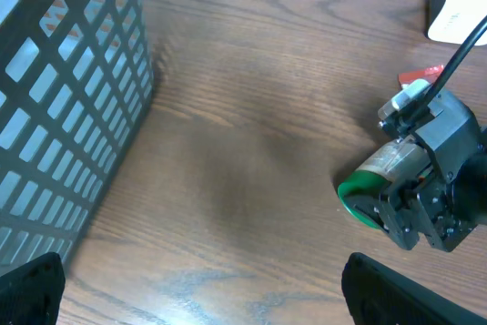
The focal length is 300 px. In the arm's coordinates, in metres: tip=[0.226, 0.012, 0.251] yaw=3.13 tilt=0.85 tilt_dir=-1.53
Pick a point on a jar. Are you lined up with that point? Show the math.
Jar: at (385, 168)
Where the gripper would land if lowered straight down: (212, 281)
Offset right in the picture ~ 0.165 m
Offset up in the picture ~ 0.098 m
Picture right, in the arm's axes = (cos(yaw), sin(yaw)) = (cos(3.13), sin(3.13)) = (-1.000, 0.012)
Picture up, in the arm's axes = (-sin(yaw), cos(yaw)) = (-0.012, -1.000)
Move = offset right * picture right + offset up * picture up = 0.165 * (-1.000, 0.012) + 0.098 * (-0.012, -1.000) = (-0.166, -0.096) m
Goal = tip + move = (0.226, 0.012) + (-0.166, -0.096) = (0.060, -0.084) m
Length of the move = sqrt((-0.166)**2 + (-0.096)**2) = 0.192 m
Lined up (within 0.02 m)? 0.192 >= 0.02, so no
